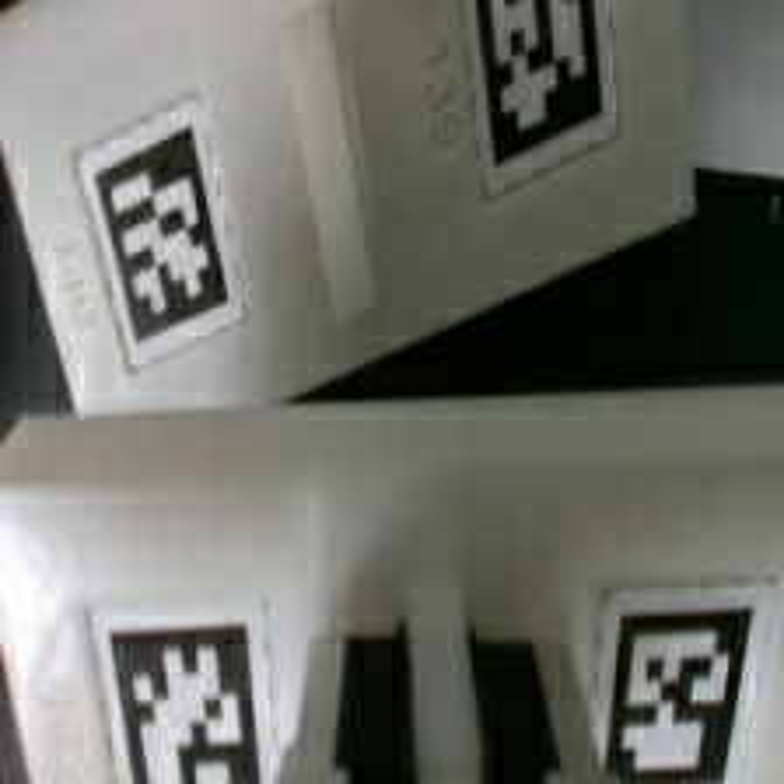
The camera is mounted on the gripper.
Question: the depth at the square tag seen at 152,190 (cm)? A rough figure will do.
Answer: 11

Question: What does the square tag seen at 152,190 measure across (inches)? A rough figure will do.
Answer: 1

